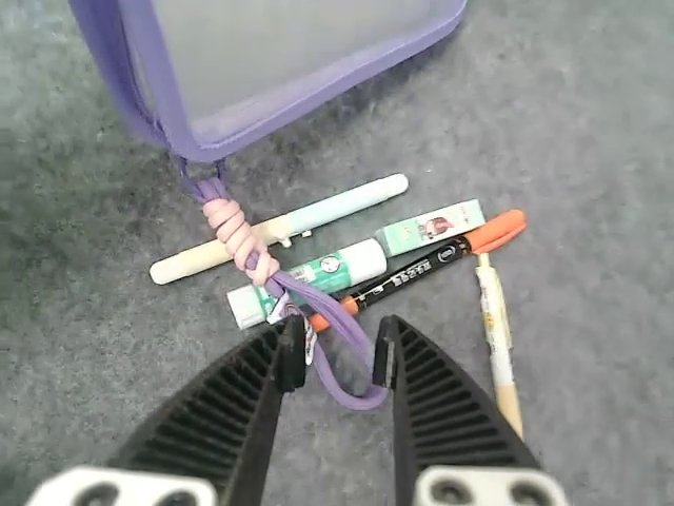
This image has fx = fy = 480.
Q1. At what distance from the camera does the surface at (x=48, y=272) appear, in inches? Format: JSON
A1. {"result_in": 9.1}

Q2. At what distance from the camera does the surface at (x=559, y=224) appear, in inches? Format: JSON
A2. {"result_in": 11.7}

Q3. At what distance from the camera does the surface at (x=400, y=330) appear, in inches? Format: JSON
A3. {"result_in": 5.1}

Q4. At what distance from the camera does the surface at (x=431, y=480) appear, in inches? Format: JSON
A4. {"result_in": 2.9}

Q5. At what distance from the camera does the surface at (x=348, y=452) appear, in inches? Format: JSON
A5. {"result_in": 9.9}

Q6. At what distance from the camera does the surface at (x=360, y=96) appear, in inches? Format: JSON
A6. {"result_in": 10.9}

